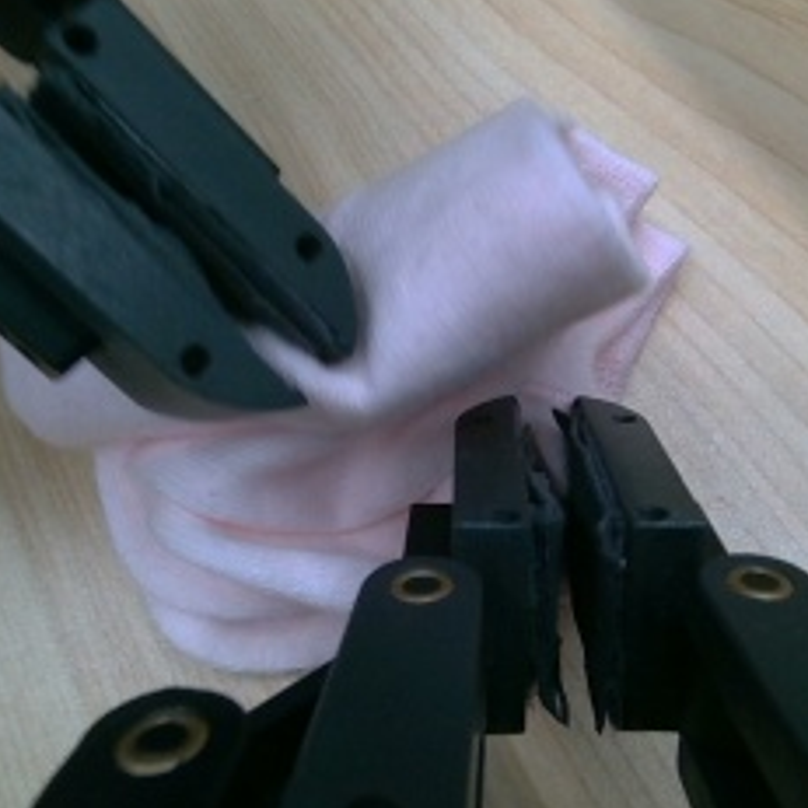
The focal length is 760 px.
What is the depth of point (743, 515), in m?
0.117
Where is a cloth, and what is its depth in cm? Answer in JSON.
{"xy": [438, 267], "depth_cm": 8.0}
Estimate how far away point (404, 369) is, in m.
0.082
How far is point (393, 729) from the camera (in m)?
0.045
